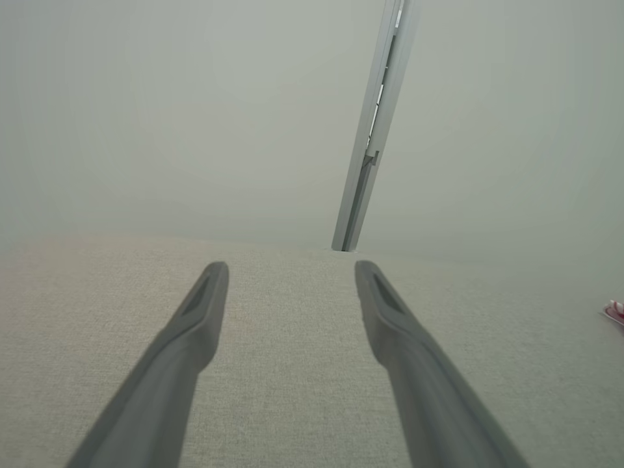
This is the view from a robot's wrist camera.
Q1. Identify whichever of the point at column 381, row 143 and the point at column 81, row 300 lies farther from the camera.
a. the point at column 81, row 300
b. the point at column 381, row 143
A1. b. the point at column 381, row 143

Q2. distance camera the point at column 84, row 130
a. 65 centimetres
b. 30 centimetres
c. 142 centimetres
d. 13 centimetres
A2. a. 65 centimetres

Q3. What's the range from the camera to the point at column 437, row 251?
a. 89 centimetres
b. 126 centimetres
c. 179 centimetres
d. 253 centimetres
A3. a. 89 centimetres

Q4. Depth to the point at column 554, row 100, please.
a. 74 centimetres
b. 128 centimetres
A4. a. 74 centimetres

Q5. Please estimate how far the point at column 91, row 411 lies from the point at column 437, row 251.
a. 26 centimetres
b. 47 centimetres
c. 84 centimetres
A5. c. 84 centimetres

Q6. dist the point at column 554, row 100 to the point at column 381, row 143?
a. 82 centimetres
b. 11 centimetres
c. 41 centimetres
d. 21 centimetres
A6. c. 41 centimetres

Q7. I'd like to know the distance between the point at column 543, row 441 and the point at column 81, row 300.
a. 12 centimetres
b. 43 centimetres
c. 23 centimetres
d. 82 centimetres
A7. b. 43 centimetres

